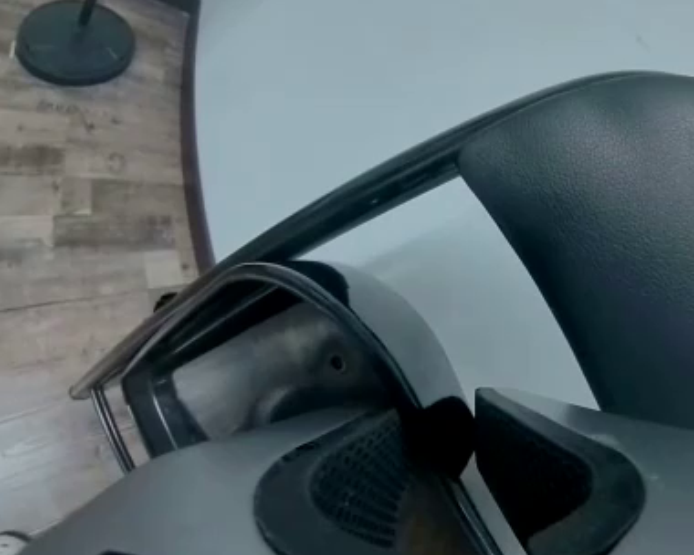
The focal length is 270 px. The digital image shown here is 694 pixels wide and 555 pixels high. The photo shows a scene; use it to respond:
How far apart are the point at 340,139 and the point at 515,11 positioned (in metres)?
0.327

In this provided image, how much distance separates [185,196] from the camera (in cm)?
82.1

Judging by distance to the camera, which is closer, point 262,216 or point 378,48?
point 378,48

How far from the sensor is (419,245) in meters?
0.357

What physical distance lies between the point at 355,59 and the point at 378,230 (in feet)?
0.999

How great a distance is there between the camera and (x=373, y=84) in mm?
380

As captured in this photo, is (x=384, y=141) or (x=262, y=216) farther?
(x=262, y=216)

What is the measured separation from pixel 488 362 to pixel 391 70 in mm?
449

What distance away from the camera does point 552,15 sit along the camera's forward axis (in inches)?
7.76

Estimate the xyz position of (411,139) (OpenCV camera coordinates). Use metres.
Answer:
(0.082, -0.192, 0.349)

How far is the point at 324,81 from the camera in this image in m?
0.446

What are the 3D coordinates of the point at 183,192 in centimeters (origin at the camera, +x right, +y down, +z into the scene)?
(-51.0, -24.5, 82.2)

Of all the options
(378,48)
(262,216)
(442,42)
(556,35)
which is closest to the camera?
(556,35)

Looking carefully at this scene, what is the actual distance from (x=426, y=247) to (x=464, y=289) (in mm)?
76

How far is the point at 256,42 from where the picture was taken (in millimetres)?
594

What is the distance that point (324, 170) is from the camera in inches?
18.00

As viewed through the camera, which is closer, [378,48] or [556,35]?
[556,35]

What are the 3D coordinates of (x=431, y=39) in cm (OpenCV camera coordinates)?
(10.0, -35.0, 30.9)

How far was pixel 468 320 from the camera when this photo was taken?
324 mm

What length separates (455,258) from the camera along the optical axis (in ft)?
1.070

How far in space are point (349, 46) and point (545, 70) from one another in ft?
1.108

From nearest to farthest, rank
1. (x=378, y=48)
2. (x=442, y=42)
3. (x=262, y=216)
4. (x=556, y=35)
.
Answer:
1. (x=556, y=35)
2. (x=442, y=42)
3. (x=378, y=48)
4. (x=262, y=216)

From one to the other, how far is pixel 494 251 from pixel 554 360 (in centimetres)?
15.5
